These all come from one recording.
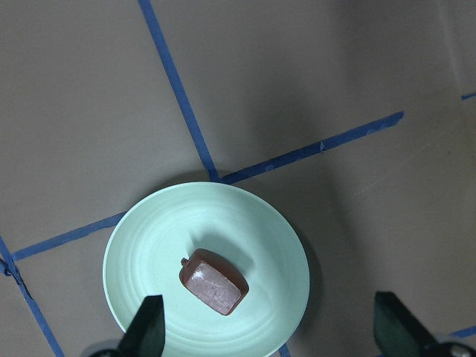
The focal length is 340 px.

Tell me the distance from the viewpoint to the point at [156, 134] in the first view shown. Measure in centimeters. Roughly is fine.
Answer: 33
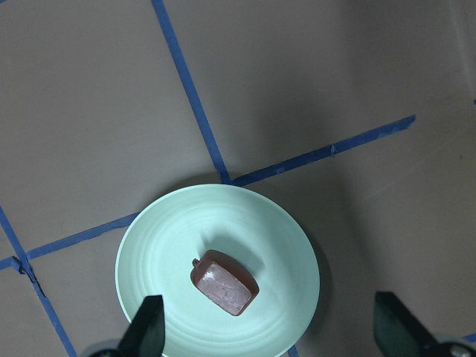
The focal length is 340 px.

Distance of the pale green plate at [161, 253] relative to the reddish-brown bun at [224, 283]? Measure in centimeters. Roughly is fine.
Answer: 8
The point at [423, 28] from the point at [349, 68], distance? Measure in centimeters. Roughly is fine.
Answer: 7
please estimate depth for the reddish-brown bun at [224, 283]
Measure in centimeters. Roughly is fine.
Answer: 31
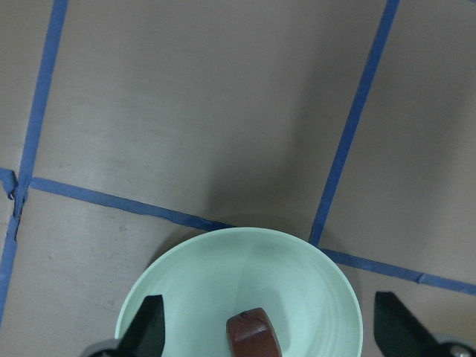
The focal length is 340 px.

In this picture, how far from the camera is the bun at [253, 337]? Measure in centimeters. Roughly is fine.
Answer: 25
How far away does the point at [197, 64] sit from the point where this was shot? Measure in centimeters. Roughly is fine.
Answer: 26
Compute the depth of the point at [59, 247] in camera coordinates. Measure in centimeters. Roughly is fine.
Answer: 28
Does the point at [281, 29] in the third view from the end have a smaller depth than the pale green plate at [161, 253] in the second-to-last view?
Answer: Yes
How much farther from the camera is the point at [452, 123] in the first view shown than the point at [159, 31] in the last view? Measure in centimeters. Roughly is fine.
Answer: 6
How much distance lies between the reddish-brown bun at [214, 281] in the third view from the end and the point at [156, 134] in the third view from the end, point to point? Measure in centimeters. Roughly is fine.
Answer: 15
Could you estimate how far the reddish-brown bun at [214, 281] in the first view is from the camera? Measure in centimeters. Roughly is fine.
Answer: 31
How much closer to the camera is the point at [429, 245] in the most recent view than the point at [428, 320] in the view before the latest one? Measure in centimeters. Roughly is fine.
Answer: 5
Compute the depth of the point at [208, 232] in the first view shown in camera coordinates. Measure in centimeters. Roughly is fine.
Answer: 34
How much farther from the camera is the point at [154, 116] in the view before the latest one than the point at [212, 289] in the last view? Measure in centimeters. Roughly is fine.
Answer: 5
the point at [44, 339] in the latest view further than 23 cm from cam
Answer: Yes
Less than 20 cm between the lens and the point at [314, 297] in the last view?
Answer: No
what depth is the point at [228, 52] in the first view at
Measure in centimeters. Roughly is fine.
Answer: 31
